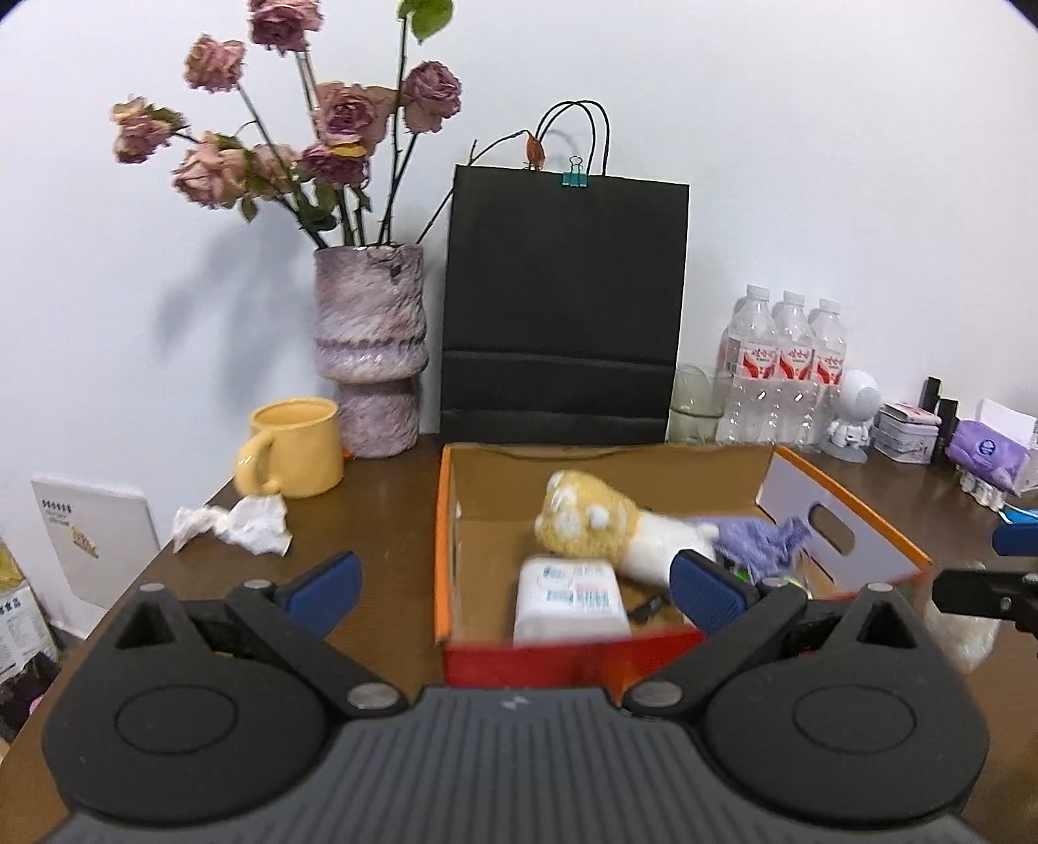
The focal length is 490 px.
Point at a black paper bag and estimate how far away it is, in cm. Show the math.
Position in the image: (564, 285)
Edges: (445, 302), (680, 320)
Size in pixels = √((680 - 445)² + (320 - 302)²) = 236 px
Physical size ≈ 24.9 cm
Depth = focal length · physical size / size in pixels = 490 · 24.9 / 236 = 51.7 cm
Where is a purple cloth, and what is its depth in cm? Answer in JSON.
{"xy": [762, 546], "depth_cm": 31.2}
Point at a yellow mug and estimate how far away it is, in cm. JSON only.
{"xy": [293, 452], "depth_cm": 42.9}
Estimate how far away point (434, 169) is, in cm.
53.1
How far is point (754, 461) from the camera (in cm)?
44.3
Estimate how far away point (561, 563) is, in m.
0.302
